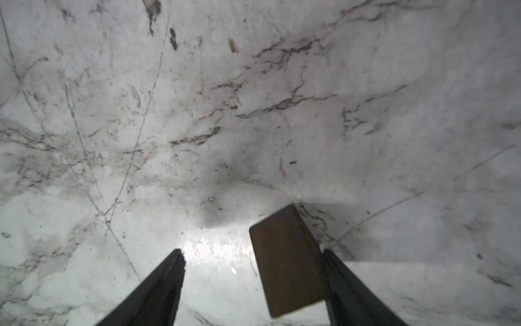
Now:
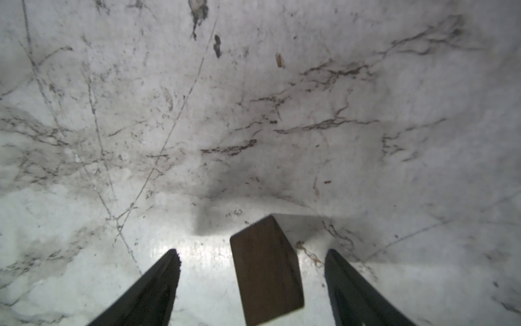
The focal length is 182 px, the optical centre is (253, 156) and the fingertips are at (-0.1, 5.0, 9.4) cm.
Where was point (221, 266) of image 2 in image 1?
[202, 253]
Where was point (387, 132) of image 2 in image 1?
[346, 105]
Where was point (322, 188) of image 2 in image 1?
[288, 169]
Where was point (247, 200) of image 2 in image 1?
[218, 187]
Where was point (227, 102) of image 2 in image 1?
[189, 92]
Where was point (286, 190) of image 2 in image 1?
[254, 174]
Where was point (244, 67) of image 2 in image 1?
[200, 56]
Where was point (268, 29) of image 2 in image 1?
[218, 16]
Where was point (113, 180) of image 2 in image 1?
[97, 178]
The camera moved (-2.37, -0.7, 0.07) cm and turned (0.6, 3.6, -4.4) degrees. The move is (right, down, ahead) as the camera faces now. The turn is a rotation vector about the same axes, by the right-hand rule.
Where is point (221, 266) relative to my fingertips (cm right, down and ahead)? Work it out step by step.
In image 1: (202, 253)
Lens distortion: small
Corrected for the turn = (202, 253) rotated by (-0.6, -3.6, 4.4) degrees = (181, 253)
Disparity in x = 181 - 221 = -40 px
Pixels from centre = 181 - 253 = -72 px
Depth = (focal length * move right - pixels from centre * move ahead) / disparity = (182 * (-2.37) - (-72) * 0.07) / (-40) = (-431.34 - (-5.04)) / (-40) = -426.3 / (-40) = 10.7 cm
Right of the camera ≈ -1.8 cm
Down from the camera ≈ 6.0 cm
Offset = (right, down, depth) - fingertips = (-1.8, 6.0, 10.7) - (-0.1, 5.0, 9.4) = (-1.7, 1.0, 1.3) cm
Between the fingers? maybe
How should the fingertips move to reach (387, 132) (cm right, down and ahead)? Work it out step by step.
In image 1: (346, 105)
Lens distortion: small
Corrected for the turn = (346, 105) rotated by (-0.6, -3.6, 4.4) degrees = (335, 115)
Disparity in x = 335 - 387 = -52 px
Pixels from centre = 335 - 253 = 82 px
Depth = (focal length * move right - pixels from centre * move ahead) / disparity = (182 * (-2.37) - 82 * 0.07) / (-52) = (-431.34 - 5.74) / (-52) = -437.08 / (-52) = 8.4 cm
Right of the camera = (x - centre x) * depth / focal length = (387 - 253) * 8.4 / 182 = 6.2 cm
Down from the camera = (y - centre y) * depth / focal length = (132 - 156) * 8.4 / 182 = -1.1 cm
Offset = (right, down, depth) - fingertips = (6.2, -1.1, 8.4) - (-0.1, 5.0, 9.4) = (6.3, -6.1, -1.0) cm
Between the fingers? no
